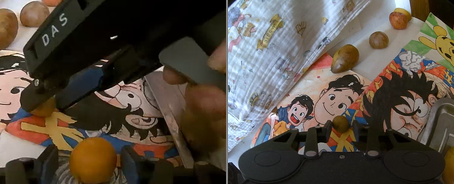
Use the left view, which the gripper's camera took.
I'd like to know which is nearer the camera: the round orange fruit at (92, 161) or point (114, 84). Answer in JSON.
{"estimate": "round orange fruit at (92, 161)"}

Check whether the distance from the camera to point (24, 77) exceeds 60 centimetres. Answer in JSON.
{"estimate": false}

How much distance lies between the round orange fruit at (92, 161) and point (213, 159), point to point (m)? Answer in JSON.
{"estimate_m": 0.131}

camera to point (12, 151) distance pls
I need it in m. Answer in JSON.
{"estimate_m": 0.150}

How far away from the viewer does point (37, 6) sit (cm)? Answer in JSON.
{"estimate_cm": 32.9}

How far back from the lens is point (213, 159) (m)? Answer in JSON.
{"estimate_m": 0.200}

